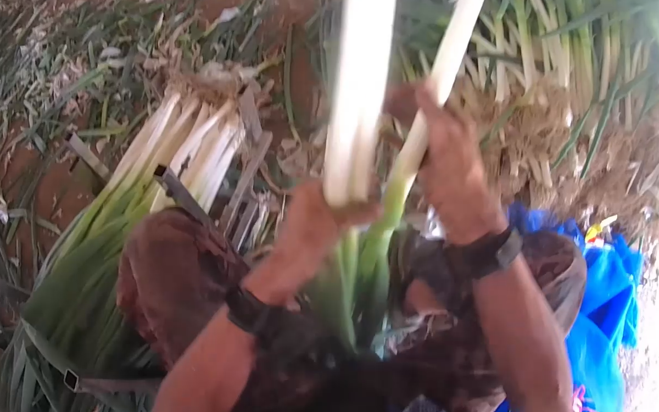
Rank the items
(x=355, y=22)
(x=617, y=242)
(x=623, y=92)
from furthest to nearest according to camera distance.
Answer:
(x=617, y=242) → (x=623, y=92) → (x=355, y=22)

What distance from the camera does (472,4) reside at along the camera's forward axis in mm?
281

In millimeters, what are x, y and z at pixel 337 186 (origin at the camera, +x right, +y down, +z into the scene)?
(8, -19, 344)

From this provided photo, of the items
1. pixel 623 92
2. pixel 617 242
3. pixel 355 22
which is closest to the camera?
pixel 355 22

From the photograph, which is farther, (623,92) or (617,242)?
(617,242)

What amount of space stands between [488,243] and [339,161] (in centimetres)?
16.3

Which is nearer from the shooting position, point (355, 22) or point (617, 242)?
point (355, 22)

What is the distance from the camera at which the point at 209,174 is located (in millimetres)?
700

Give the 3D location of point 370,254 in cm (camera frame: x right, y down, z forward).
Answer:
(5.4, 6.5, 44.5)

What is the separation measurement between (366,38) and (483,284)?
0.249 metres

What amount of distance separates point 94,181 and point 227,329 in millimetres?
611

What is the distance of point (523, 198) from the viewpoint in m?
0.821

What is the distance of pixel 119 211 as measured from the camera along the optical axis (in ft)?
1.913

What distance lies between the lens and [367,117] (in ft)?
1.017

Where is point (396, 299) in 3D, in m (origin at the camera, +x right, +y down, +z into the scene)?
(0.160, 0.231, 0.795)

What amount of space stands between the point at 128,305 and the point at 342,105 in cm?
39.7

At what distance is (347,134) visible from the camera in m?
0.316

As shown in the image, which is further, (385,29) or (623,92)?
(623,92)

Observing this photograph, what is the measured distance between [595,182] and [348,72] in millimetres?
845

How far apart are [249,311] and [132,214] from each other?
0.417 meters

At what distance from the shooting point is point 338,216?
33.0 centimetres

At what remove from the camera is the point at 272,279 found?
0.325 meters

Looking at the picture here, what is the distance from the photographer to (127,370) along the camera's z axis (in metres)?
0.431
